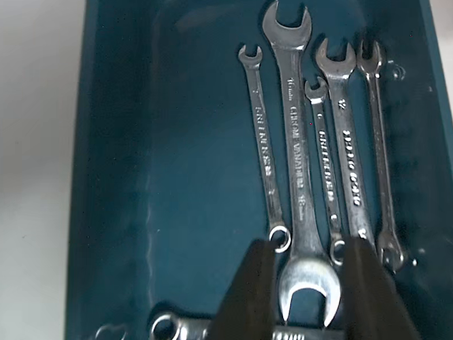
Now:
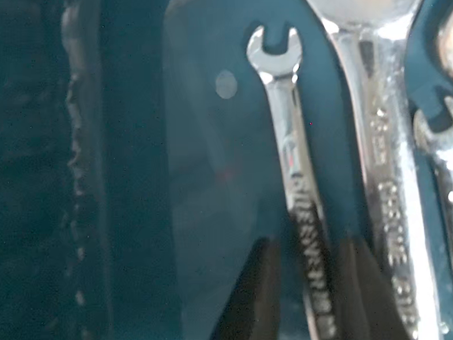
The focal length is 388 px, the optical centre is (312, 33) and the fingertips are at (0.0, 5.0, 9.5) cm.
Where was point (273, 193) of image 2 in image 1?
[246, 113]
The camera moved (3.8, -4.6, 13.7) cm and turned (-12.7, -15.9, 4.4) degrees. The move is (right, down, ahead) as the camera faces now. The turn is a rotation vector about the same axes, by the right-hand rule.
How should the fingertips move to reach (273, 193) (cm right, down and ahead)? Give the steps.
Same point in image 1: (246, 113)
Lens distortion: small
With the camera's turn undone = (246, 113) rotated by (12.7, 15.9, -4.4) degrees = (358, 26)
Shift in y = 26 - 193 = -167 px
Pixels from centre = 26 - 33 = -7 px
Depth = (focal length × move down - pixels from centre × move ahead) / shift = (388 × (-4.6) - (-7) × 13.7) / (-167) = (-1784.8 - (-95.9)) / (-167) = -1688.9 / (-167) = 10.1 cm
Right of the camera ≈ -1.0 cm
Down from the camera ≈ 3.9 cm
Offset = (right, down, depth) - fingertips = (-1.0, 3.9, 10.1) - (0.0, 5.0, 9.5) = (-1.0, -1.1, 0.6) cm
Between the fingers? maybe
